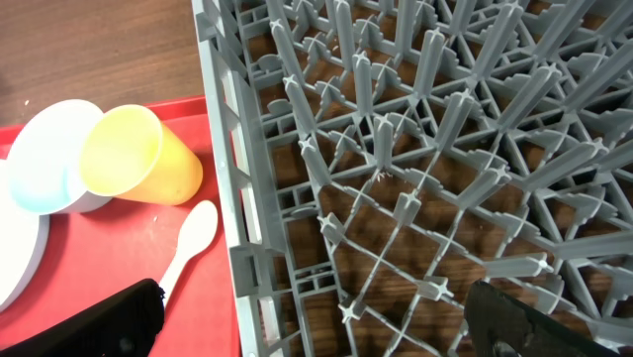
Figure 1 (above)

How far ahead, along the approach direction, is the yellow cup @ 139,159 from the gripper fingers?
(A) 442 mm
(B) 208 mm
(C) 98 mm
B
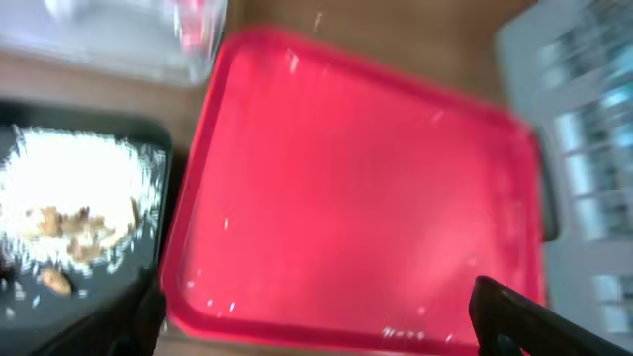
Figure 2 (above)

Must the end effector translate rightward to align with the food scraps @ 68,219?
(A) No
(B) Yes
A
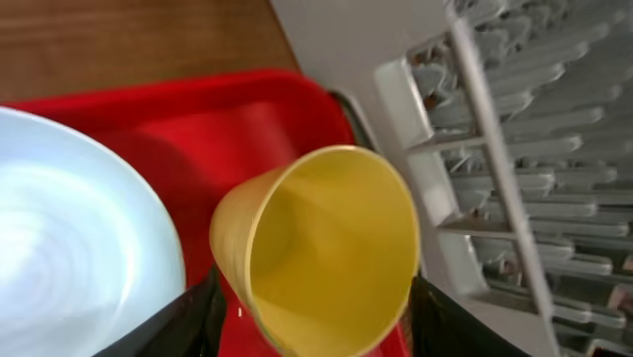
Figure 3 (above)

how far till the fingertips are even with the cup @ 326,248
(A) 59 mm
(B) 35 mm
A
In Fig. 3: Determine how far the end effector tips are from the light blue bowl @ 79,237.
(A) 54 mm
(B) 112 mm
B
